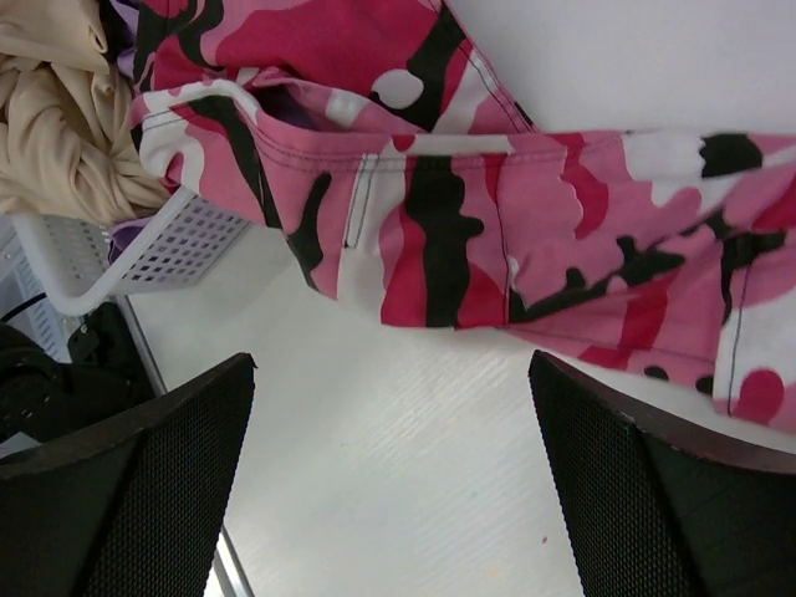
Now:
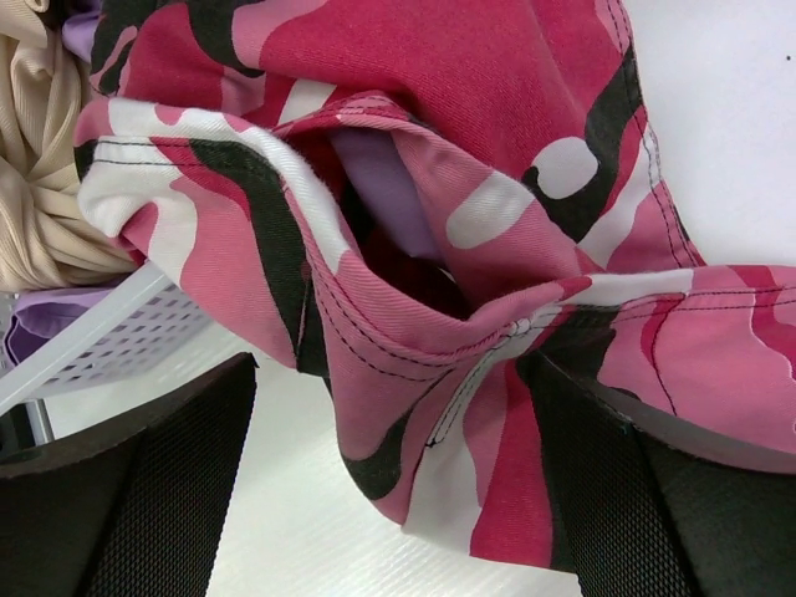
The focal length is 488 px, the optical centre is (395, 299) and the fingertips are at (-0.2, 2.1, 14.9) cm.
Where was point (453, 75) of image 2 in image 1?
[306, 49]
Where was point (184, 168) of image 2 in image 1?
[189, 119]
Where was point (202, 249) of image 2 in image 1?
[208, 169]
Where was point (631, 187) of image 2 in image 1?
[464, 93]
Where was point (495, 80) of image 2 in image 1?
[331, 47]
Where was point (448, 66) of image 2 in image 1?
[303, 45]
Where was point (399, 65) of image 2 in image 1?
[279, 50]
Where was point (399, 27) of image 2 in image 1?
[277, 30]
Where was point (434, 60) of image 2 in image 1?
[296, 43]
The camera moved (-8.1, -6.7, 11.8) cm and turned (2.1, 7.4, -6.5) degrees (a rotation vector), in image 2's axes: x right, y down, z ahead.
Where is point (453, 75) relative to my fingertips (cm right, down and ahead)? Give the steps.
Same point in image 1: (306, 49)
Lens distortion: small
Without the rotation = (306, 49) rotated by (-2.1, -7.4, 6.5) degrees = (270, 52)
Shift in x = 270 - 453 = -183 px
Pixels from centre = 270 - 395 = -125 px
Depth = (focal length * move right - pixels from centre * move ahead) / shift = (488 * (-8.1) - (-125) * 11.8) / (-183) = (-3952.8 - (-1475)) / (-183) = -2477.8 / (-183) = 13.5 cm
Right of the camera = (x - centre x) * depth / focal length = (453 - 395) * 13.5 / 488 = 1.6 cm
Down from the camera = (y - centre y) * depth / focal length = (75 - 299) * 13.5 / 488 = -6.2 cm
Offset = (right, down, depth) - fingertips = (1.6, -6.2, 13.5) - (-0.2, 2.1, 14.9) = (1.8, -8.3, -1.4) cm
Between the fingers? no
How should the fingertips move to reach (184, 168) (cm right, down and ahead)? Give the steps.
Same point in image 1: (189, 119)
Lens distortion: small
Without the rotation = (189, 119) rotated by (-2.1, -7.4, 6.5) degrees = (136, 102)
Shift in y = 102 - 168 = -66 px
Pixels from centre = 102 - 299 = -197 px
Depth = (focal length * move down - pixels from centre * move ahead) / shift = (488 * (-6.7) - (-197) * 11.8) / (-66) = (-3269.6 - (-2324.6)) / (-66) = -945 / (-66) = 14.3 cm
Right of the camera = (x - centre x) * depth / focal length = (184 - 395) * 14.3 / 488 = -6.2 cm
Down from the camera = (y - centre y) * depth / focal length = (168 - 299) * 14.3 / 488 = -3.8 cm
Offset = (right, down, depth) - fingertips = (-6.2, -3.8, 14.3) - (-0.2, 2.1, 14.9) = (-6.0, -5.9, -0.6) cm
Between the fingers? no
